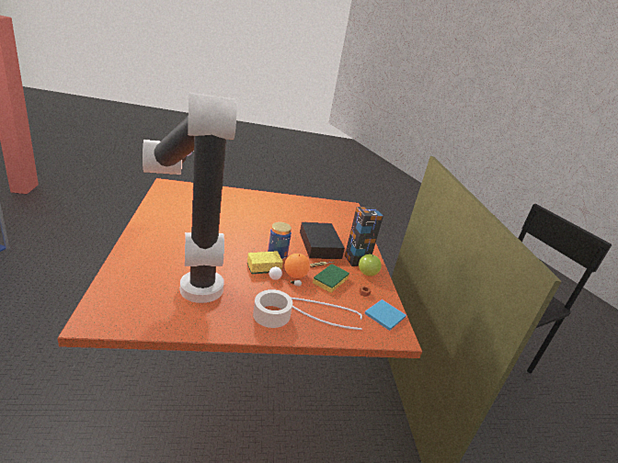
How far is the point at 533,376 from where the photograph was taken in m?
2.150

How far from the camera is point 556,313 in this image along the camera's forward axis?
189.5 cm

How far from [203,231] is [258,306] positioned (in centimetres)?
24.2

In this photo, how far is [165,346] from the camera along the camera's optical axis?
1013 mm

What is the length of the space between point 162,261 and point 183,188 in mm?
537

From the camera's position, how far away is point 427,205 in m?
1.819

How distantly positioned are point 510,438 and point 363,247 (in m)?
1.211

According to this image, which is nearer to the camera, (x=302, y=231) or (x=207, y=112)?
(x=207, y=112)

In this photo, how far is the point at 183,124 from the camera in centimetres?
96.2

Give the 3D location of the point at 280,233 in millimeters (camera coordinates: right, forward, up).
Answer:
(-93, 1337, -8)

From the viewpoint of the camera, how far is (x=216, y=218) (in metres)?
1.045

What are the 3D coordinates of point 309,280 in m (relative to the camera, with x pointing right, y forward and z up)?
(0.002, 1.313, -0.159)

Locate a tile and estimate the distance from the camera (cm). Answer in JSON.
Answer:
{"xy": [385, 314], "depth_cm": 120.5}

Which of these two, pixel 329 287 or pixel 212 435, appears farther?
pixel 212 435

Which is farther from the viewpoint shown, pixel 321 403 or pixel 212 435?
pixel 321 403

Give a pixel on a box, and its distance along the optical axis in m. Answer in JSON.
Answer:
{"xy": [362, 233], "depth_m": 1.363}

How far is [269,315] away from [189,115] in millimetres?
530

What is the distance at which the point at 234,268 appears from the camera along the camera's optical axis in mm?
1305

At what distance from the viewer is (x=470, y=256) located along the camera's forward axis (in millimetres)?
1419
